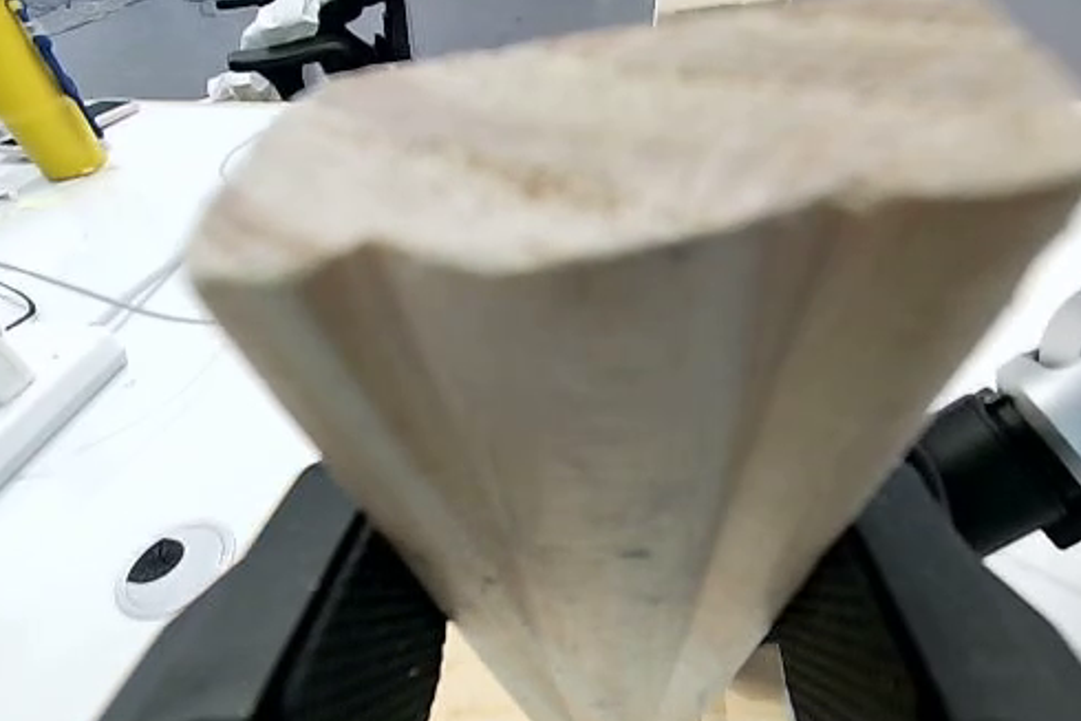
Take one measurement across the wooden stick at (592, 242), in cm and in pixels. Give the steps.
True span ≈ 5.2 cm
Opposite edges: (366, 73), (889, 464)
Apparent span = √((889 - 366)² + (464 - 73)²) = 653 px
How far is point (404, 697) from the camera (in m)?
0.07
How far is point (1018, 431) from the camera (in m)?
0.21
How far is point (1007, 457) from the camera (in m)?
0.21
